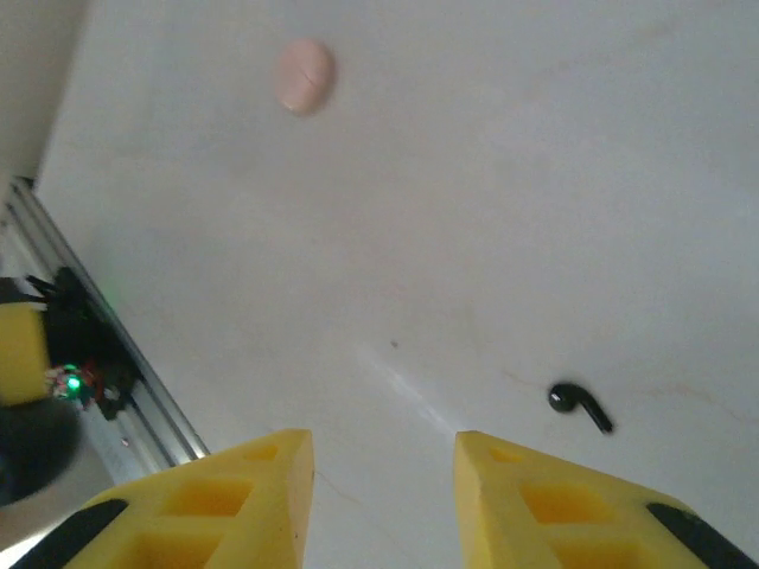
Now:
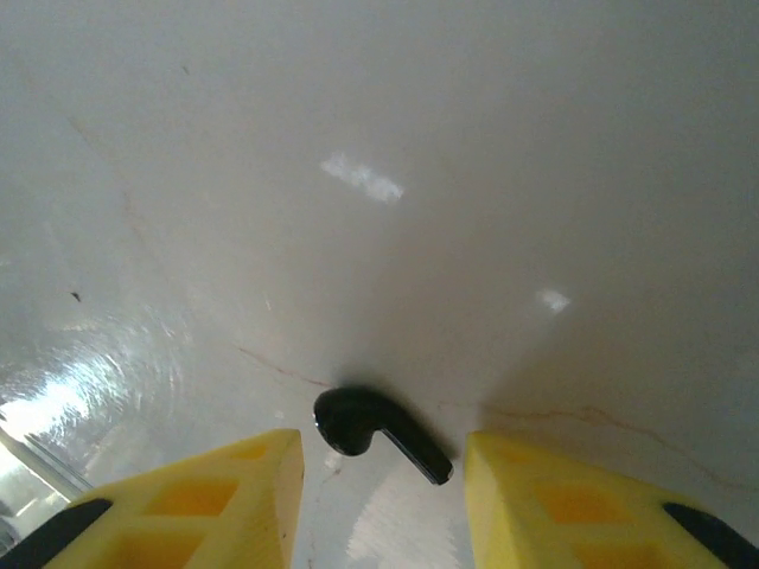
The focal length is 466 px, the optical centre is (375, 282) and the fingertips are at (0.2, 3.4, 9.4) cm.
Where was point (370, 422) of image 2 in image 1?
[576, 395]
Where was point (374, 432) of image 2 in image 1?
[578, 402]
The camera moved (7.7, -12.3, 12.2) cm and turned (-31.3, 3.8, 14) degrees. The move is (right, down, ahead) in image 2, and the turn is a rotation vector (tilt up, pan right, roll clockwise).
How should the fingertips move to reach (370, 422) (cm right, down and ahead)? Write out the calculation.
Match in image 1: (576, 395)
Lens distortion: small
Corrected for the turn = (576, 395) rotated by (31.3, -3.8, -14) degrees = (538, 86)
Disparity in y = 86 − 422 = -336 px
Pixels from centre = 86 − 282 = -196 px
Depth = (focal length × move down − pixels from centre × move ahead) / disparity = (466 × (-12.3) − (-196) × 12.2) / (-336) = (-5731.8 − (-2391.2)) / (-336) = -3340.6 / (-336) = 9.9 cm
Right of the camera = (x − centre x) × depth / focal length = (370 − 375) × 9.9 / 466 = -0.1 cm
Down from the camera = (y − centre y) × depth / focal length = (422 − 282) × 9.9 / 466 = 3.0 cm
Offset = (right, down, depth) − fingertips = (-0.1, 3.0, 9.9) − (0.2, 3.4, 9.4) = (-0.3, -0.4, 0.5) cm
Between the fingers? maybe
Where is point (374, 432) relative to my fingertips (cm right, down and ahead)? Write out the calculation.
Match in image 1: (578, 402)
Lens distortion: small
Corrected for the turn = (578, 402) rotated by (31.3, -3.8, -14) degrees = (540, 93)
Disparity in y = 93 − 432 = -339 px
Pixels from centre = 93 − 282 = -189 px
Depth = (focal length × move down − pixels from centre × move ahead) / disparity = (466 × (-12.3) − (-189) × 12.2) / (-339) = (-5731.8 − (-2305.8)) / (-339) = -3426 / (-339) = 10.1 cm
Right of the camera = (x − centre x) × depth / focal length = (374 − 375) × 10.1 / 466 = 0.0 cm
Down from the camera = (y − centre y) × depth / focal length = (432 − 282) × 10.1 / 466 = 3.3 cm
Offset = (right, down, depth) − fingertips = (0.0, 3.3, 10.1) − (0.2, 3.4, 9.4) = (-0.2, -0.1, 0.7) cm
Between the fingers? maybe
